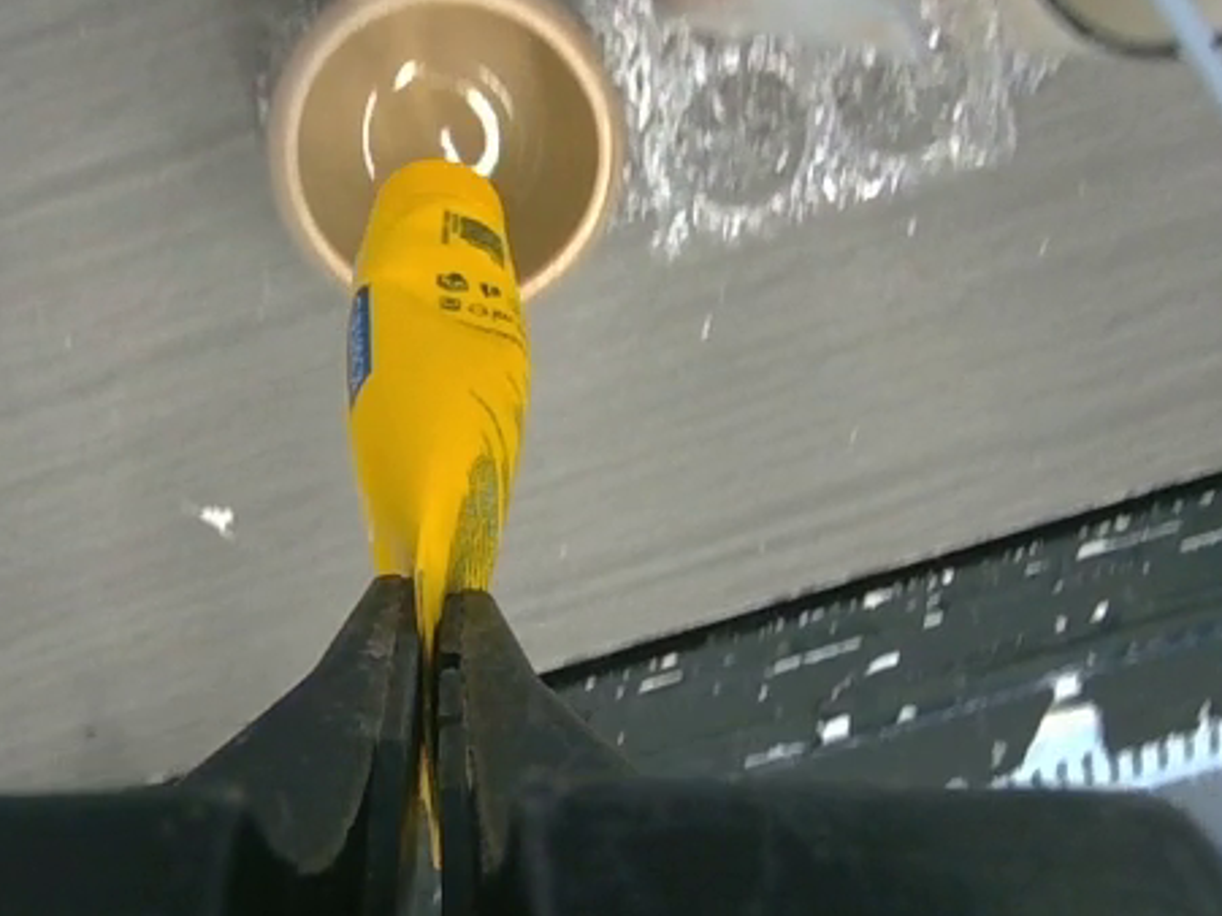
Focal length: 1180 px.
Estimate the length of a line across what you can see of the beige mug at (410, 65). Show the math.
Real size ≈ 8.2 cm
Opposite edges: (296, 49), (615, 96)
Apparent size = sqrt((615 - 296)^2 + (96 - 49)^2) = 322 px
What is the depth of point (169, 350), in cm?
41.4
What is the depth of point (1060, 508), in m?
0.452
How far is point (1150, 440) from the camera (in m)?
0.443
